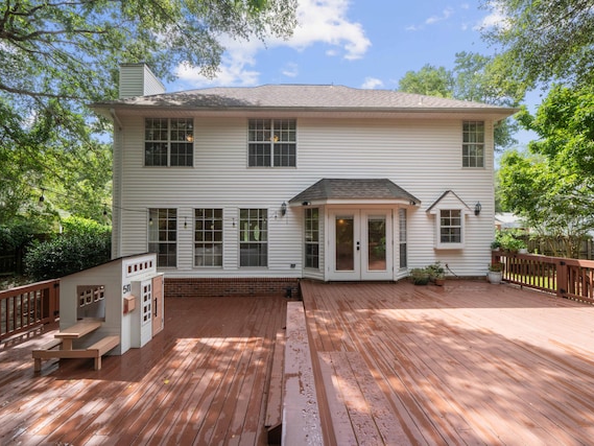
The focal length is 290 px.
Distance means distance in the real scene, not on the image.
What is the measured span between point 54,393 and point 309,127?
26.0ft

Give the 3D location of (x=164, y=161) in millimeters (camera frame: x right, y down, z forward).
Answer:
(-3997, -1854, 8721)

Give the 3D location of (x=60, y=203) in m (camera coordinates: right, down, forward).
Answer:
(-11.29, -0.94, 13.78)

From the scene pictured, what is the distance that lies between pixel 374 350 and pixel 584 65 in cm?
1153

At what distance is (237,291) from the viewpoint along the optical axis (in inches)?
335

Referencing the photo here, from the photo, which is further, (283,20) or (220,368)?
(283,20)

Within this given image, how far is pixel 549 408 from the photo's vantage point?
2.61 meters

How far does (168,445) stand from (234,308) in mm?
4668

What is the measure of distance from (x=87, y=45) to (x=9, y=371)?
1137cm

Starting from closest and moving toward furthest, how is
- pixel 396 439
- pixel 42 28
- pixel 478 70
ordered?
1. pixel 396 439
2. pixel 42 28
3. pixel 478 70

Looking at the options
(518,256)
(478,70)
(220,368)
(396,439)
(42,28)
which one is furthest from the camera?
(478,70)

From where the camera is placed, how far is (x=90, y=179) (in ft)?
37.1

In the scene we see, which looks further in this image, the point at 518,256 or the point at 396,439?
the point at 518,256

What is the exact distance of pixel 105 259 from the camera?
933 cm

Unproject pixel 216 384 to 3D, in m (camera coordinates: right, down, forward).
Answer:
(-0.95, 1.92, 3.42)

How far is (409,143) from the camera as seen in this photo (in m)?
8.84

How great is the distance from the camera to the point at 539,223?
10.8m

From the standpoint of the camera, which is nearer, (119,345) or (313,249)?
(119,345)

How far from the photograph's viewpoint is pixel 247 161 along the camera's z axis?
344 inches

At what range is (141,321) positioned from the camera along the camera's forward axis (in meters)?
4.65

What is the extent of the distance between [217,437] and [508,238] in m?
8.94

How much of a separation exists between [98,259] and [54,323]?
3.45 meters

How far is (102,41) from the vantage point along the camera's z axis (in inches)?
418
